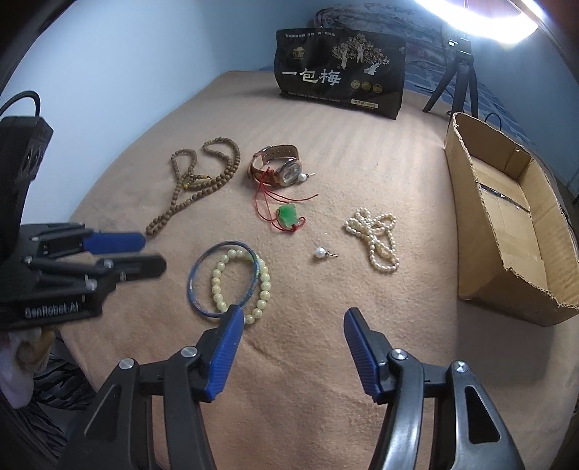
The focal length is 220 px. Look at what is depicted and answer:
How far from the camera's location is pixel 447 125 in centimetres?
29.5

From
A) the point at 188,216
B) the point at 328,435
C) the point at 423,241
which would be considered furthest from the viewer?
the point at 188,216

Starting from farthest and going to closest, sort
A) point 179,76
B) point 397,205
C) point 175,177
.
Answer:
point 179,76, point 175,177, point 397,205

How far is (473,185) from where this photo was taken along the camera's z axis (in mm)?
133

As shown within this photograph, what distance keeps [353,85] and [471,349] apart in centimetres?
39.6

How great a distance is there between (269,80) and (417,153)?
42.2cm

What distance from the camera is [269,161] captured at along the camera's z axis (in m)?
0.256

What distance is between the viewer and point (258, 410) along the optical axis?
0.423ft

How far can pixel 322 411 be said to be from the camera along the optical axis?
0.407ft

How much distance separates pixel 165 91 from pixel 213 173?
385mm

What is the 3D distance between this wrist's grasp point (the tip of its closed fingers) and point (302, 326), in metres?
0.034

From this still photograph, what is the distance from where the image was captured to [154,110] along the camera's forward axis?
0.380 m

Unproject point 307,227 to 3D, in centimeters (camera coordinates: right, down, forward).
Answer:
(1.4, -2.1, 19.9)

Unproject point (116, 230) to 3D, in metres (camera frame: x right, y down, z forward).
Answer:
(-0.241, -0.030, 0.236)

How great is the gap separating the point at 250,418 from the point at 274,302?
0.305 feet

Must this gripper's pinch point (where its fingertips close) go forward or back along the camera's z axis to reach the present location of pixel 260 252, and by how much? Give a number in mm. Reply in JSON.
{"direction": "forward", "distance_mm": 64}

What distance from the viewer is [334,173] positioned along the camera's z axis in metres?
0.233

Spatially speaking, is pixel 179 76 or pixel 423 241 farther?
pixel 179 76

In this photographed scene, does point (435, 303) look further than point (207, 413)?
Yes

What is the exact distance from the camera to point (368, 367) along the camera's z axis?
73mm

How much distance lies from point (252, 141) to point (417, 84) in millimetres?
599

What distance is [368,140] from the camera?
10.37 inches

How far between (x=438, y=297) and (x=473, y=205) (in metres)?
0.083

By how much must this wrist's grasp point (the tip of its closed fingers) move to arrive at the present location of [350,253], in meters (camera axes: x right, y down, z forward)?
(0.048, -0.035, 0.052)

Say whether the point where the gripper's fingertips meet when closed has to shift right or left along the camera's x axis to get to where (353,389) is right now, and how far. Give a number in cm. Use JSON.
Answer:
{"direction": "right", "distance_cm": 4.2}

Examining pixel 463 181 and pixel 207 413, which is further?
pixel 463 181

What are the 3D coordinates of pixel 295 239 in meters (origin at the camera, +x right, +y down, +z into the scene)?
(0.004, -0.011, 0.195)
